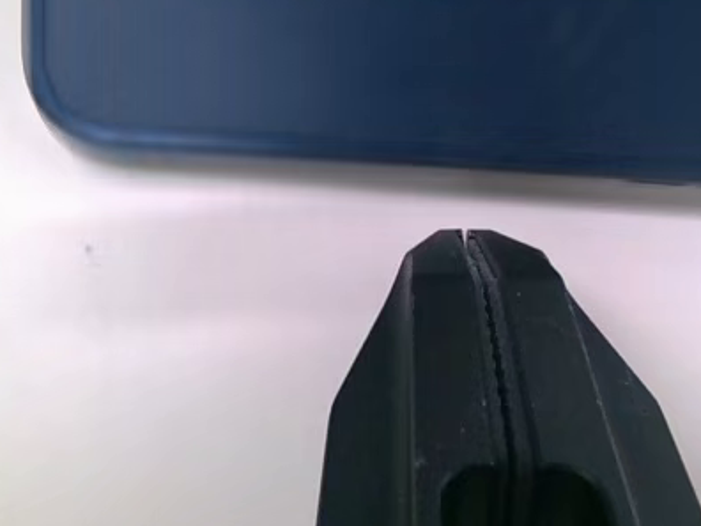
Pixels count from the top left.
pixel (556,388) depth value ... 2.5 inches.
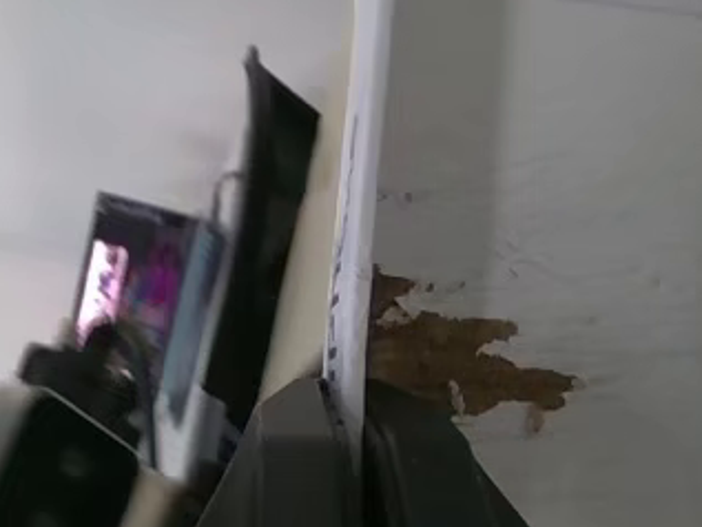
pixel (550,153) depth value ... 4.7 inches.
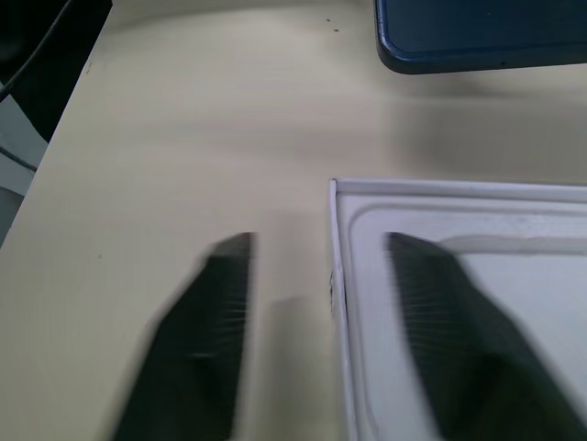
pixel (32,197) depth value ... 5.9 inches.
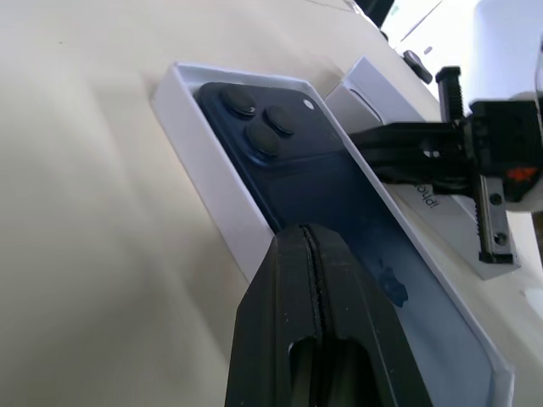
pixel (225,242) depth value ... 5.0 inches.
